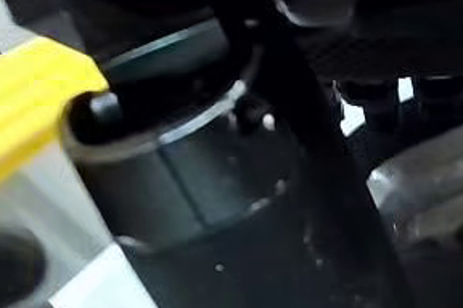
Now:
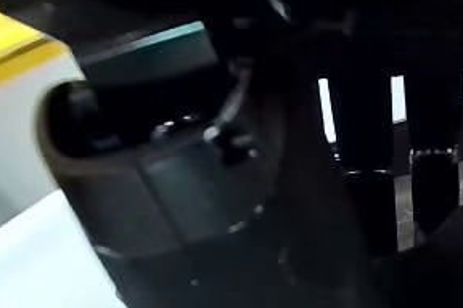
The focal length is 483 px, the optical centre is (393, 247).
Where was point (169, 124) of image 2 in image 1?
on the gripper
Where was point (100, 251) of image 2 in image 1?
on the gripper
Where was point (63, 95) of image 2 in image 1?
on the gripper
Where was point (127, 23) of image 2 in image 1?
on the gripper
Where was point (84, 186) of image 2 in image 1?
on the gripper
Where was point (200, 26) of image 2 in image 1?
on the gripper
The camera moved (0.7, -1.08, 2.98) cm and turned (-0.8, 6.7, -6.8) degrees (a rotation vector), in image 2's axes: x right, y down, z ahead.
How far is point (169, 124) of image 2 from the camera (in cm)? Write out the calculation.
Match in image 1: it moves with the camera, so can't triangulate
Estimated depth ≈ 5.3 cm
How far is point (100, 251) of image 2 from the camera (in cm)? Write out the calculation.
Match in image 1: it moves with the camera, so can't triangulate
Estimated depth ≈ 5.3 cm
